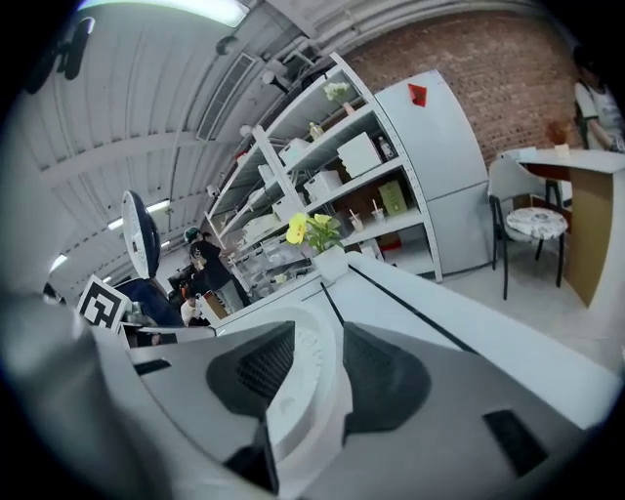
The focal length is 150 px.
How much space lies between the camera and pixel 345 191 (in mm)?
1110

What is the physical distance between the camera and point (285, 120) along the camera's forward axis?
1.065 metres

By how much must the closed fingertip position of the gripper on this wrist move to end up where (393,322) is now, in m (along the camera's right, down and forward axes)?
(0.091, 0.026, 0.036)

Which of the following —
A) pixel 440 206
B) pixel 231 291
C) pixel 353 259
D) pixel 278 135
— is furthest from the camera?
pixel 231 291

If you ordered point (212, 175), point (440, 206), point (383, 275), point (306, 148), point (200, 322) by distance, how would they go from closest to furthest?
point (383, 275), point (440, 206), point (306, 148), point (200, 322), point (212, 175)

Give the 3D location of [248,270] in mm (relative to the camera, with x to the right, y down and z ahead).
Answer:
(-1035, 298, 2139)

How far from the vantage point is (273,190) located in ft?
5.321

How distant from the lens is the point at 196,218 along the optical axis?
13.312ft

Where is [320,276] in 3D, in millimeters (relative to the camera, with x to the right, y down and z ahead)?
(11, 64, 355)

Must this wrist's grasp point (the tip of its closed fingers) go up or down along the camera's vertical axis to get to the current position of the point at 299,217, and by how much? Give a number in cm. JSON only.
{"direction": "up", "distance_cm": 11.5}

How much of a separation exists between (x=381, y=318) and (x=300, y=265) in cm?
157.2

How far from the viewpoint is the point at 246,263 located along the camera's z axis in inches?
81.14

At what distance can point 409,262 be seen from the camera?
1172 mm

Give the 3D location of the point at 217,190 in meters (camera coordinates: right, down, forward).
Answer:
(-1.650, -0.995, 2.109)

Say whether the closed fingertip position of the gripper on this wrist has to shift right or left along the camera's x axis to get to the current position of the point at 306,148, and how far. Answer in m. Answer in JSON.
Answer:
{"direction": "left", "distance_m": 0.076}

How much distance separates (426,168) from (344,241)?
0.851 metres

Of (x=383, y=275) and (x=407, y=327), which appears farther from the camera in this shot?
(x=383, y=275)

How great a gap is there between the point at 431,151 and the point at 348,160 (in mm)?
582

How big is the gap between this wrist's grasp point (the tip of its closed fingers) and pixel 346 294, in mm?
143

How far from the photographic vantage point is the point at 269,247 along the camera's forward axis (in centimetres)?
168.6

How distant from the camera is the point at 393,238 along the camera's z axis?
5.140 ft

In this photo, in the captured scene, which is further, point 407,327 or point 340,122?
point 340,122

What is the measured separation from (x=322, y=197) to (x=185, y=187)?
3.270 metres

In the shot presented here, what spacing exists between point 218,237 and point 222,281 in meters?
1.234

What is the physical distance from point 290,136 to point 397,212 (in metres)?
1.357

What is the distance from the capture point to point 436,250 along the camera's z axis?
893 mm

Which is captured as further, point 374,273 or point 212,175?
point 212,175
